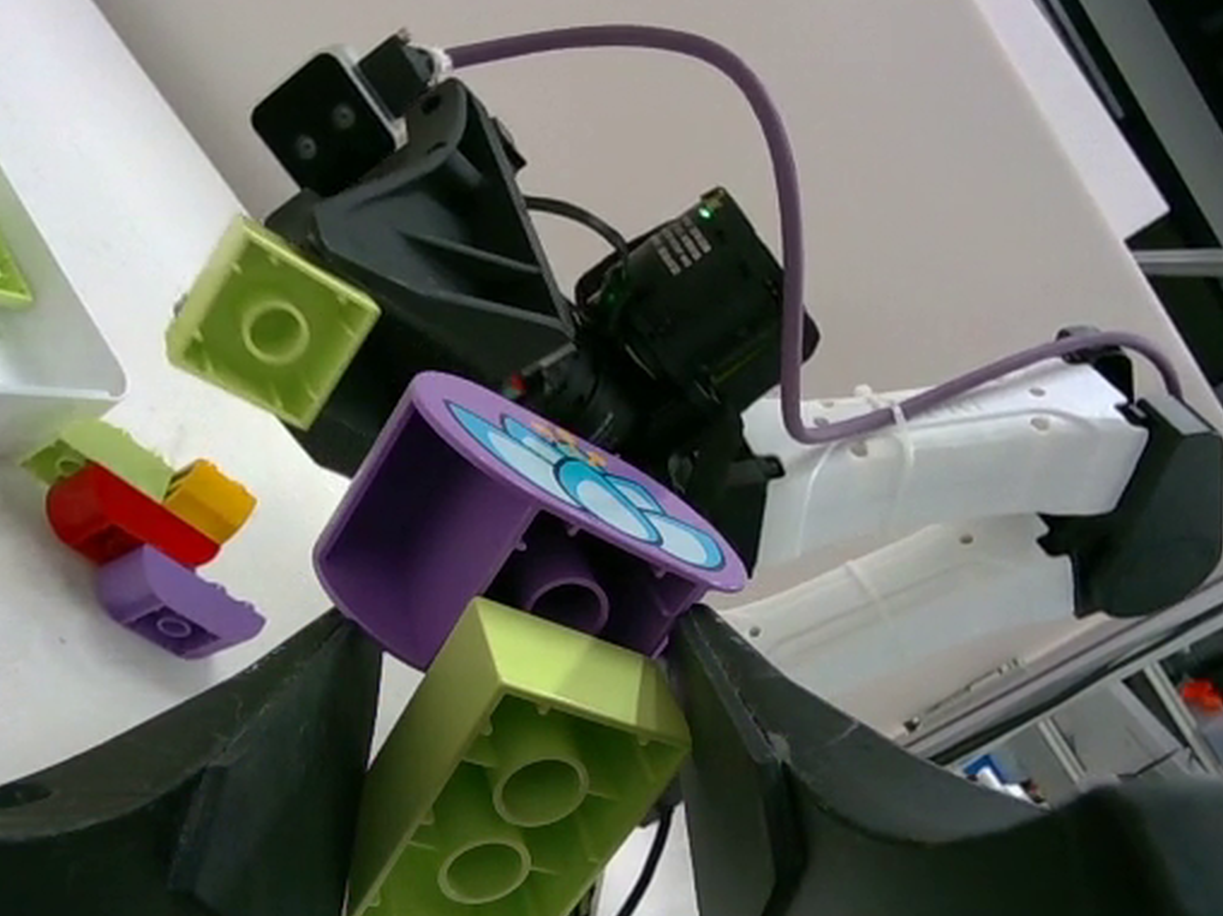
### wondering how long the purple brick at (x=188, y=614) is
approximately 2.4 inches

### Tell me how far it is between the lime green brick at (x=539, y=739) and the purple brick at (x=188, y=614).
approximately 11.7 inches

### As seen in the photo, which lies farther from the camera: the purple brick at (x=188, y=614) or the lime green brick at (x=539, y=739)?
the purple brick

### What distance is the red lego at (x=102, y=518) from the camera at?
approximately 14.2 inches

